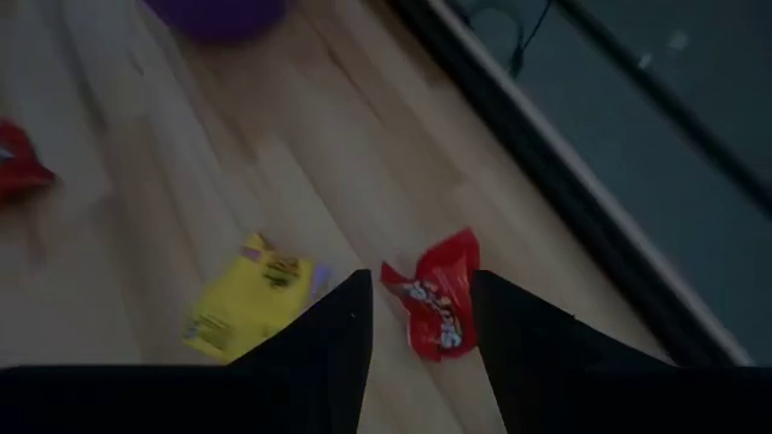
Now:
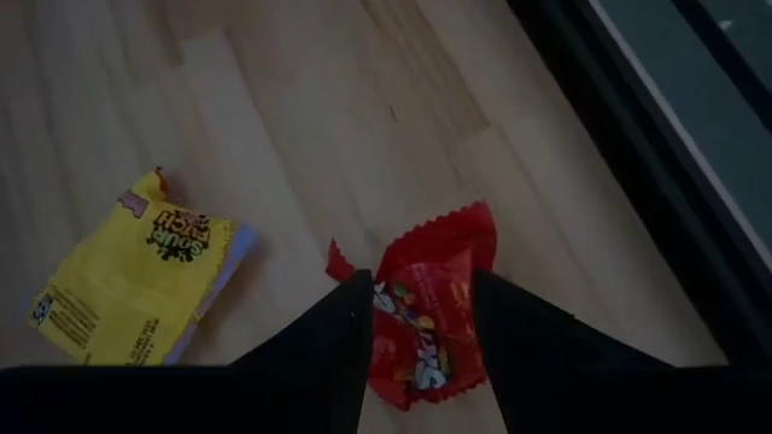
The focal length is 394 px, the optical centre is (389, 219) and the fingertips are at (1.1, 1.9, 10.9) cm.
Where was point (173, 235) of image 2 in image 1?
[278, 271]
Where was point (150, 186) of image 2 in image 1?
[258, 241]
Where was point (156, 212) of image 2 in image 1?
[267, 258]
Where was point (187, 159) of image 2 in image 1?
[270, 222]
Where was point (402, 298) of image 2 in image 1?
[430, 288]
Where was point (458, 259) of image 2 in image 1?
[459, 263]
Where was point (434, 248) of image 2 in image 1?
[445, 258]
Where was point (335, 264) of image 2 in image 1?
[388, 275]
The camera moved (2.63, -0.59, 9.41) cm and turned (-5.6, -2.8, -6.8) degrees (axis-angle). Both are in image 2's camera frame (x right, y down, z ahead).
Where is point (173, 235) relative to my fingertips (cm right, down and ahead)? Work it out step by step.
Same point in image 1: (278, 271)
Lens distortion: small
Corrected for the turn = (278, 271) rotated by (5.6, 2.8, 6.8) degrees = (296, 220)
Shift in x = 296 − 173 = 123 px
Pixels from centre = 296 − 389 = -93 px
Depth = (focal length × move right − pixels from centre × move ahead) / shift = (394 × 2.63 − (-93) × 9.41) / 123 = (1036.22 − (-875.13)) / 123 = 1911.35 / 123 = 15.5 cm
Right of the camera ≈ -8.6 cm
Down from the camera ≈ 0.7 cm
Offset = (right, down, depth) − fingertips = (-8.6, 0.7, 15.5) − (1.1, 1.9, 10.9) = (-9.7, -1.2, 4.6) cm
Would the fingertips close on that exact spot? no
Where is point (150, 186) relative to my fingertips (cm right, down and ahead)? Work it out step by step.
Same point in image 1: (258, 241)
Lens distortion: small
Corrected for the turn = (258, 241) rotated by (5.6, 2.8, 6.8) degrees = (280, 188)
Shift in x = 280 − 150 = 130 px
Pixels from centre = 280 − 389 = -109 px
Depth = (focal length × move right − pixels from centre × move ahead) / shift = (394 × 2.63 − (-109) × 9.41) / 130 = (1036.22 − (-1025.69)) / 130 = 2061.91 / 130 = 15.9 cm
Right of the camera ≈ -9.8 cm
Down from the camera ≈ -1.3 cm
Offset = (right, down, depth) − fingertips = (-9.8, -1.3, 15.9) − (1.1, 1.9, 10.9) = (-10.9, -3.2, 5.0) cm
Would the fingertips close on that exact spot? no
